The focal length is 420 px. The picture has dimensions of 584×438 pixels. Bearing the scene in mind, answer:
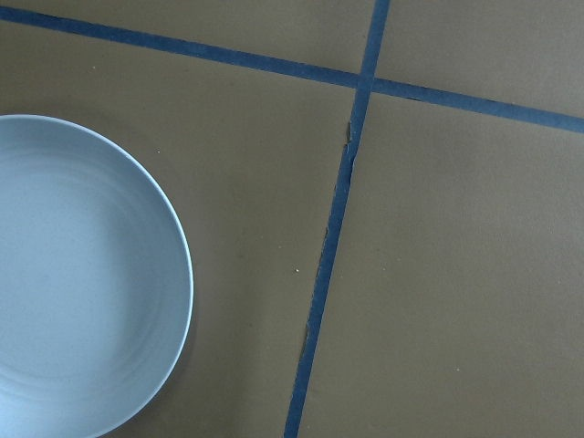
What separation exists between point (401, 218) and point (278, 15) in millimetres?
167

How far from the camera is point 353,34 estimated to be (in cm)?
29.5

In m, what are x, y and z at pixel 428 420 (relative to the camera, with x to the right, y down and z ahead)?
(0.099, 0.149, 0.310)

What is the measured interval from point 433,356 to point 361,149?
0.159 m

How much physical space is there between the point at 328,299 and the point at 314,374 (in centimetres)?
5.7

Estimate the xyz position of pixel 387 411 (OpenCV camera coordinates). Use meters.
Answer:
(0.069, 0.142, 0.310)

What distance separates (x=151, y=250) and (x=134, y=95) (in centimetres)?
11.1

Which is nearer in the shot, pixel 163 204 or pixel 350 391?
pixel 163 204

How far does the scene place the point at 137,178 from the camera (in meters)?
0.287

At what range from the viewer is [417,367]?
0.308 metres

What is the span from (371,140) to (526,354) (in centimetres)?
19.1

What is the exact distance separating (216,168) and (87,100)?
10.5 centimetres

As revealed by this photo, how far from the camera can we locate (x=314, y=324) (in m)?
0.308

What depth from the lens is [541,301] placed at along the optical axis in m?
0.303

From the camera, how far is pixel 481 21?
0.960 feet

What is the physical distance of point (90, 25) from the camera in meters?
0.299

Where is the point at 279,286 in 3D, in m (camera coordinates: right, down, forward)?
(-0.010, 0.050, 0.307)

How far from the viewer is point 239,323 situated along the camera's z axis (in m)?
0.309

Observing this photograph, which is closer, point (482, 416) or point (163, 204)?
point (163, 204)

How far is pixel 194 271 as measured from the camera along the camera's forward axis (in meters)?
0.308
